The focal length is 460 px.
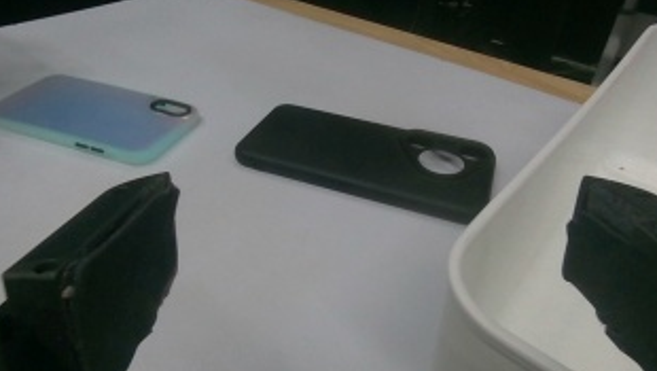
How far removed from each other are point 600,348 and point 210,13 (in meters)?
0.52

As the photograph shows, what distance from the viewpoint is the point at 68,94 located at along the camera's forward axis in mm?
356

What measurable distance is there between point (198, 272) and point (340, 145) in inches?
5.01

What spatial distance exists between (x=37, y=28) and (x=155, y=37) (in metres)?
0.13

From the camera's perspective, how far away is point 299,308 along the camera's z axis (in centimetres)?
21.4

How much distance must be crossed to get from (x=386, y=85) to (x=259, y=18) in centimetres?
22.0

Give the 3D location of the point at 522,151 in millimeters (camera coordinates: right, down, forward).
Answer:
(138, -24, 327)

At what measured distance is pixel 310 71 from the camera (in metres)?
0.42

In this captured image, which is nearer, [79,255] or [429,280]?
[79,255]

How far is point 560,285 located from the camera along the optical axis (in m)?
0.23

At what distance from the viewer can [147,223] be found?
78mm

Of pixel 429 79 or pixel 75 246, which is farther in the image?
pixel 429 79

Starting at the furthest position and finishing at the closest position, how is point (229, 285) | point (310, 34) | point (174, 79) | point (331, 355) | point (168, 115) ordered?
point (310, 34), point (174, 79), point (168, 115), point (229, 285), point (331, 355)

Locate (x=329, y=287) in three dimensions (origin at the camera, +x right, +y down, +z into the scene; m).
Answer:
(0.000, 0.049, 0.224)

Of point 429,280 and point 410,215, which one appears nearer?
point 429,280

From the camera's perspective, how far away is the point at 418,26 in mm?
1559

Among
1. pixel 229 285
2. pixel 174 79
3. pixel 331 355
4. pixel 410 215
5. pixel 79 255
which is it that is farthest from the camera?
pixel 174 79

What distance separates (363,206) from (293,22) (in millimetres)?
339

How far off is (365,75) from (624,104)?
214 millimetres

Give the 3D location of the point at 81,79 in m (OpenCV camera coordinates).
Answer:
(-0.208, -0.089, 0.382)

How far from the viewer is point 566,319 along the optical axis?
0.21m

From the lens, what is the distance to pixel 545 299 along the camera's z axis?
0.22 meters

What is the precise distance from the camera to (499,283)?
189mm
